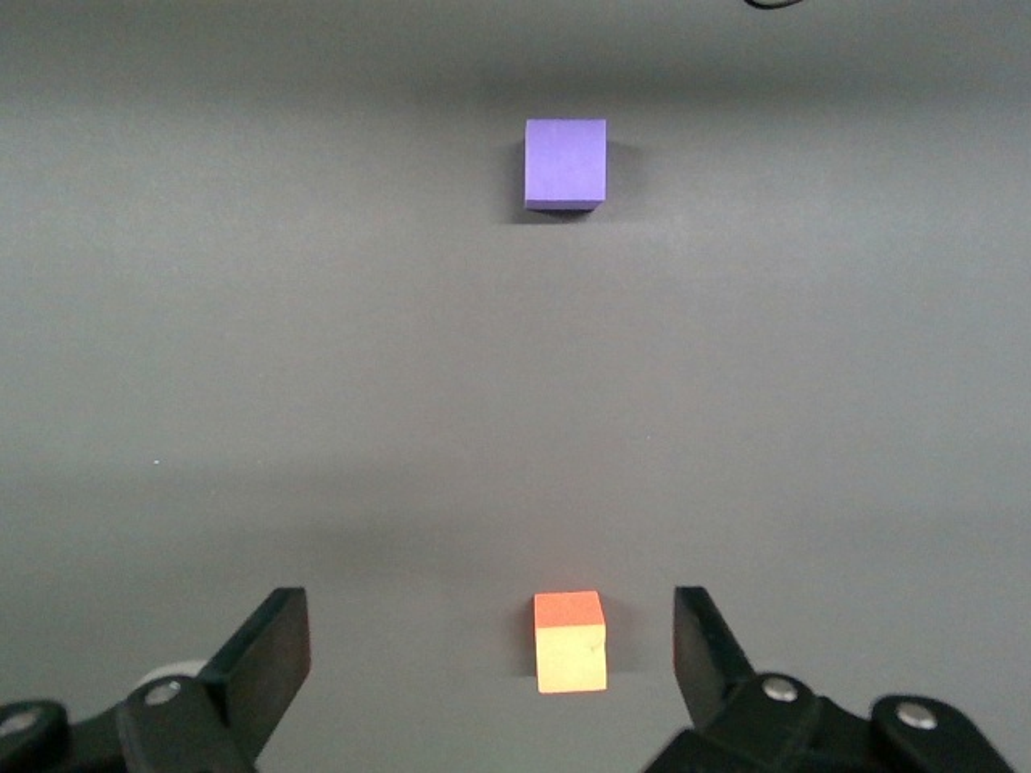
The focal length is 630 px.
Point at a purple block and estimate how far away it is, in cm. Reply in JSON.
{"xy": [564, 145], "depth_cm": 47.5}
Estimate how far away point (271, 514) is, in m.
0.582
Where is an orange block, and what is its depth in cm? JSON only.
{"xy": [567, 619], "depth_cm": 54.9}
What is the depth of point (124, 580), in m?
0.592
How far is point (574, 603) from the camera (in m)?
0.575
